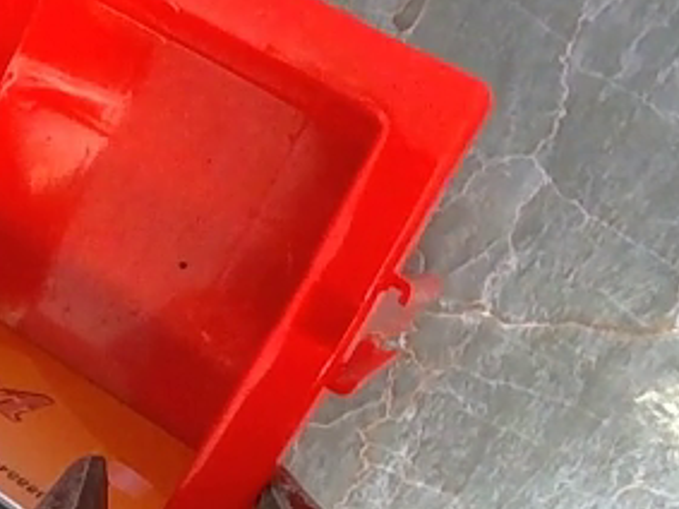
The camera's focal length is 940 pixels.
(1) which one closer to camera, the spot at pixel (317, 42) or the spot at pixel (145, 462)?
[A] the spot at pixel (145, 462) [B] the spot at pixel (317, 42)
Solution: B
(2) which one closer to camera, the spot at pixel (454, 87) or the spot at pixel (34, 346)?
[A] the spot at pixel (454, 87) [B] the spot at pixel (34, 346)
Solution: A
(3) Any idea how far the spot at pixel (317, 42) is from the spot at pixel (145, 462)?
[A] 0.098 m [B] 0.181 m [C] 0.054 m [D] 0.333 m
Solution: A
(4) Would the spot at pixel (411, 274) be more than 0.08 m from the camera in this shot?
[A] No [B] Yes
Solution: B
(5) the depth at the spot at pixel (183, 430)?
[A] 0.205 m [B] 0.130 m
Solution: A
(6) Is it more than 0.1 m from the camera to the spot at pixel (125, 433)?
[A] Yes [B] No
Solution: A
